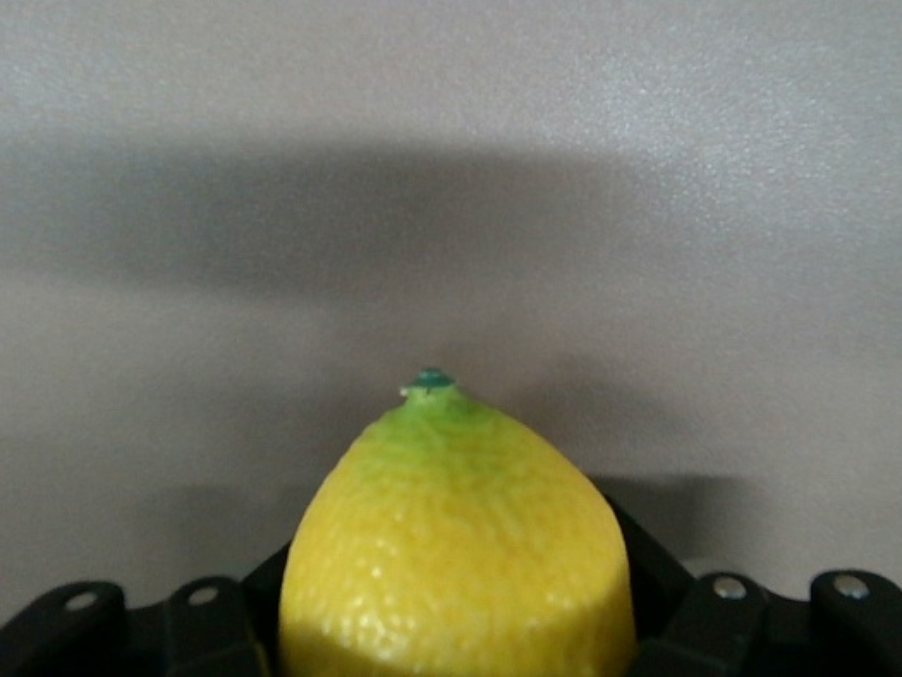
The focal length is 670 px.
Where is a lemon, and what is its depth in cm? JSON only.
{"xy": [459, 552], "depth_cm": 9.6}
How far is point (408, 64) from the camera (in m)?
0.137
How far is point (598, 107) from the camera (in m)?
0.137
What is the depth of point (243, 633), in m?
0.092
